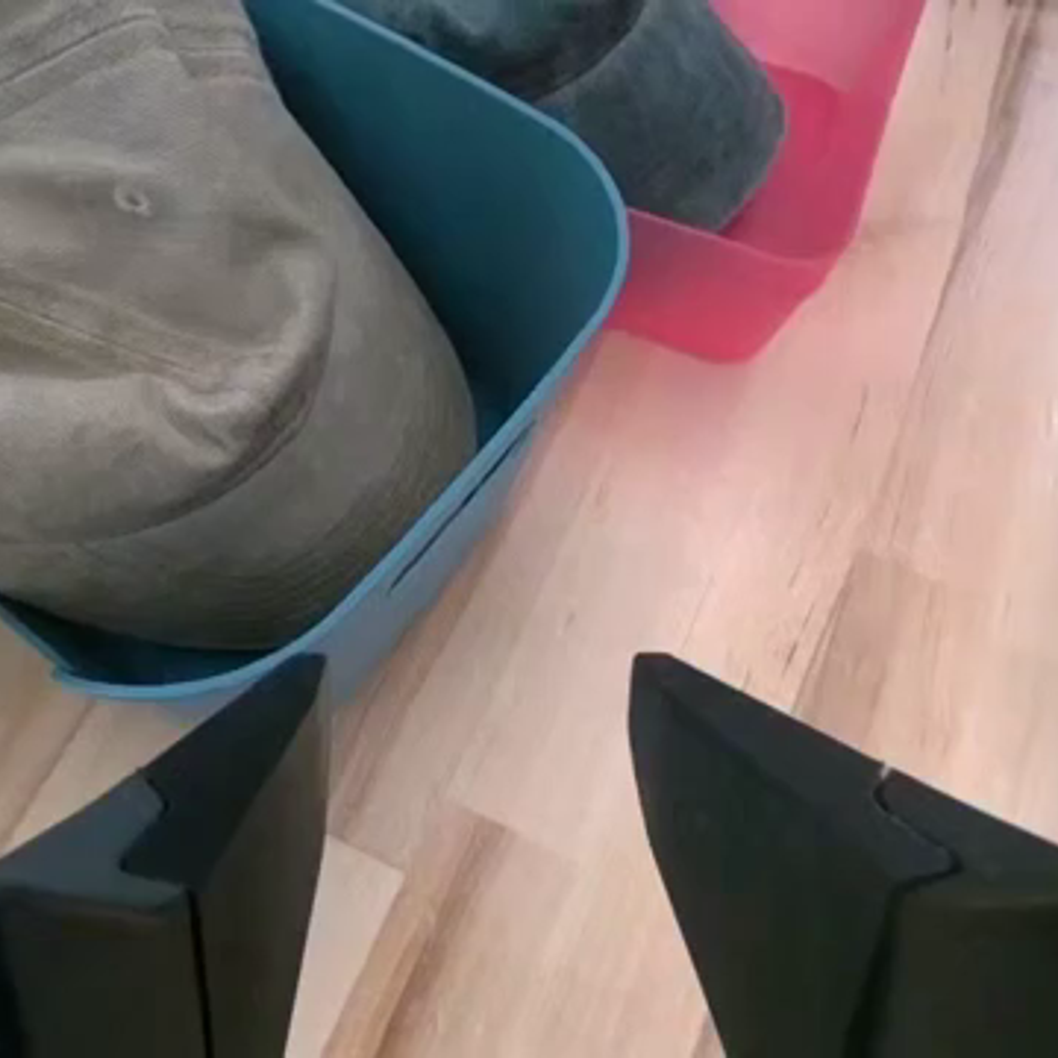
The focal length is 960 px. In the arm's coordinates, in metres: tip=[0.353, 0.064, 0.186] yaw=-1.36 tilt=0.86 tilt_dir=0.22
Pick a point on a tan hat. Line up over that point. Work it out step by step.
Tan hat: at (72, 327)
Where the gripper would land: (441, 923)
Gap right in the picture ≈ -0.086 m
Gap up in the picture ≈ 0.110 m
Picture right, in the arm's axes = (cos(yaw), sin(yaw)) = (cos(-1.36), sin(-1.36)) = (0.209, -0.978)
Picture up, in the arm's axes = (-sin(yaw), cos(yaw)) = (0.978, 0.209)
Move = gap right × picture right + gap up × picture up = -0.086 × (0.209, -0.978) + 0.110 × (0.978, 0.209) = (0.090, 0.107) m
New position = tip + move = (0.353, 0.064) + (0.090, 0.107) = (0.443, 0.171) m
Length of the move = √(0.090² + 0.107²) = 0.140 m
Lined up before the move (within 0.02 m)? 0.140 ≥ 0.02, so no
